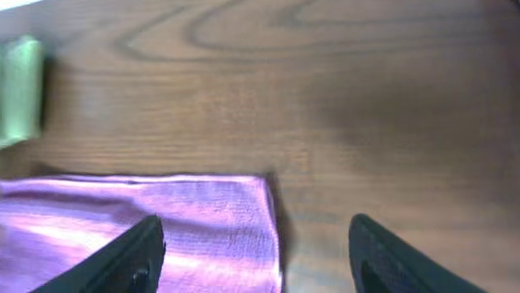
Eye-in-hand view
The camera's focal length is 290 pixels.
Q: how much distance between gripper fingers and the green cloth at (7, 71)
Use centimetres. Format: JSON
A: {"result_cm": 37.4}
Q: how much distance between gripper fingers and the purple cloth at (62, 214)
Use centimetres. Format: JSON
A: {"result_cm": 25.2}
